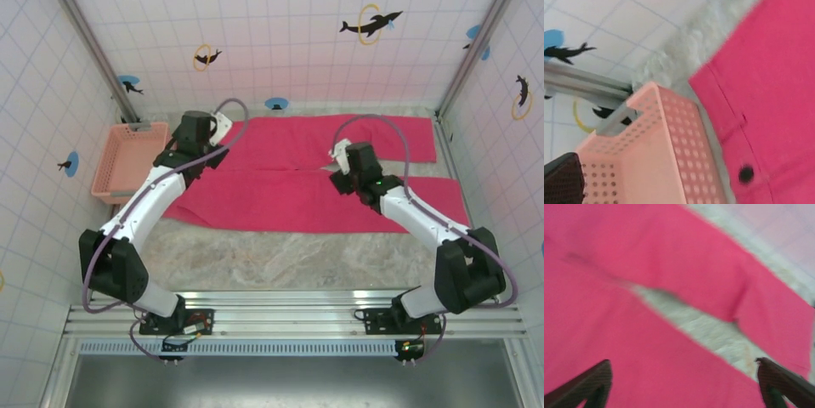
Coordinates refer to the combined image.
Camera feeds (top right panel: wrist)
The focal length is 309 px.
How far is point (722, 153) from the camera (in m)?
0.40
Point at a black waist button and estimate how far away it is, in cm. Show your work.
Position in the image: (746, 173)
Edge pixels: (746, 164), (746, 184)
Size in pixels = 184 − 164 = 20 px
Actual size ≈ 2.3 cm
Distance from the camera = focal length × actual size ÷ size in pixels = 309 × 2.3 ÷ 20 = 35.5 cm
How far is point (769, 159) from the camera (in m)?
0.35
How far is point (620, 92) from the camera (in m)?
0.60
